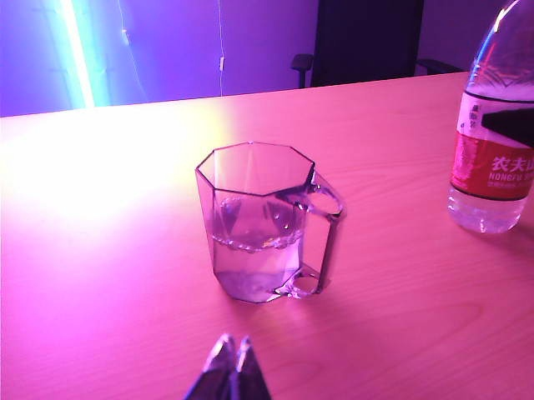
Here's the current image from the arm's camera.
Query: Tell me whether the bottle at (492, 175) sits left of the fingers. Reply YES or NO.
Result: NO
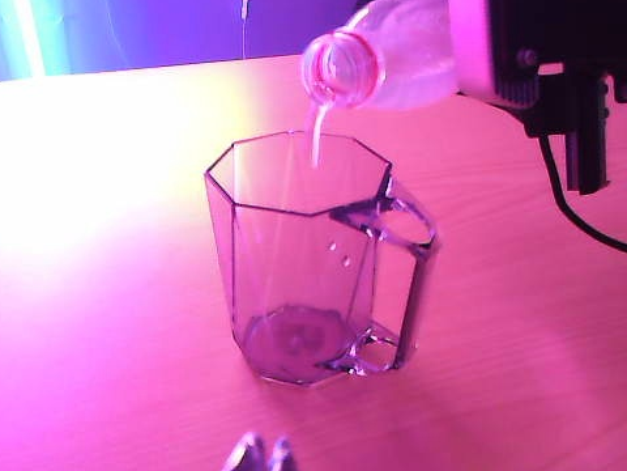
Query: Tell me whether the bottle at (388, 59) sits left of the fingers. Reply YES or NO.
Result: NO
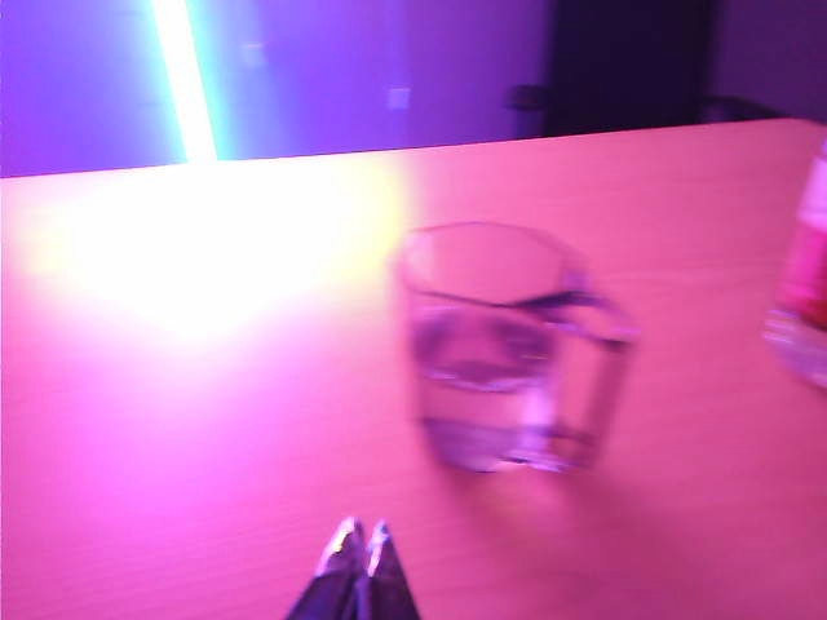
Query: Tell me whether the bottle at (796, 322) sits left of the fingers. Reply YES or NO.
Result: NO
